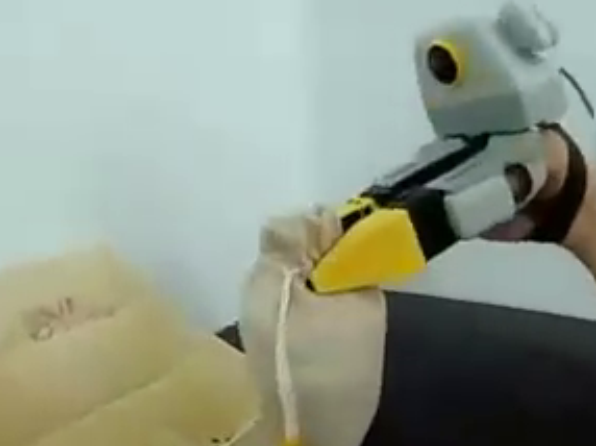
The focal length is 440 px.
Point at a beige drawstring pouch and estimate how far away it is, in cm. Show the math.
Position in the image: (313, 347)
Edge pixels: (250, 367), (383, 340)
Apparent span = √((383 - 250)² + (367 - 340)²) = 136 px
Actual span ≈ 5.9 cm
Distance = focal length · actual span / apparent span = 440 · 5.9 / 136 = 19.1 cm
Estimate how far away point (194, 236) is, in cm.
50.4
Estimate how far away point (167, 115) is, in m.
0.443
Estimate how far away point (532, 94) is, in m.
0.172
